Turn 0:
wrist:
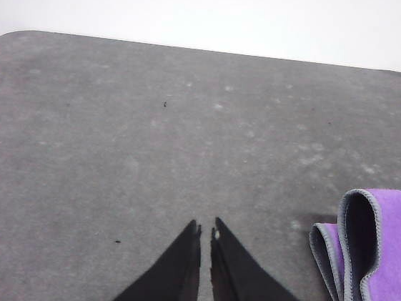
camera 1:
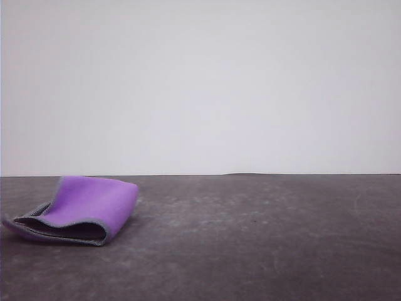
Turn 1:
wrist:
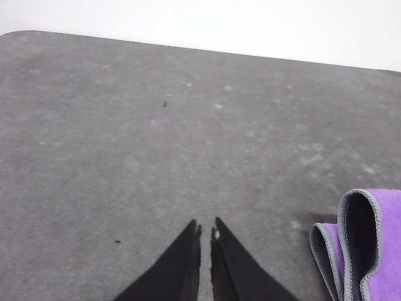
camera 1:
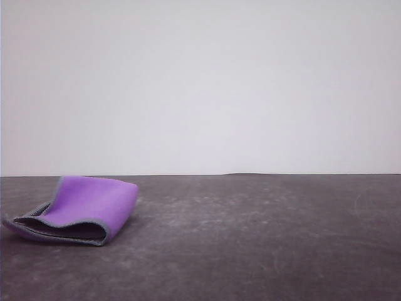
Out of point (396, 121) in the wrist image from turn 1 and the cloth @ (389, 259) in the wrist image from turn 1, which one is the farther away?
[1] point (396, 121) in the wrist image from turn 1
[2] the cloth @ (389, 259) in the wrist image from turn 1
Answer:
[1] point (396, 121) in the wrist image from turn 1
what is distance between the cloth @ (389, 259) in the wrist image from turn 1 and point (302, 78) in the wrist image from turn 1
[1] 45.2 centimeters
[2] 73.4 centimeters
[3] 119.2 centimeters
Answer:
[1] 45.2 centimeters
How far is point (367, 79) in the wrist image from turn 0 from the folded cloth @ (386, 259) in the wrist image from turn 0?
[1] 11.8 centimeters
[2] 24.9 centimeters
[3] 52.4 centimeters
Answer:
[3] 52.4 centimeters
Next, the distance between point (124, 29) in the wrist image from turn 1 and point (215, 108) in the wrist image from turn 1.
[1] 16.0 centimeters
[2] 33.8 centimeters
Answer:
[2] 33.8 centimeters
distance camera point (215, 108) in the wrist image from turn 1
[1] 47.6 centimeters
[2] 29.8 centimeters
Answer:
[1] 47.6 centimeters
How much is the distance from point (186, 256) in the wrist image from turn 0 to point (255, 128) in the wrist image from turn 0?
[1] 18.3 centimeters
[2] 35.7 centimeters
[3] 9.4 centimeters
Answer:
[2] 35.7 centimeters
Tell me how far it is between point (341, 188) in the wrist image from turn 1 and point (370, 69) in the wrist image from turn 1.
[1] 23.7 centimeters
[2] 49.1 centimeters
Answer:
[2] 49.1 centimeters
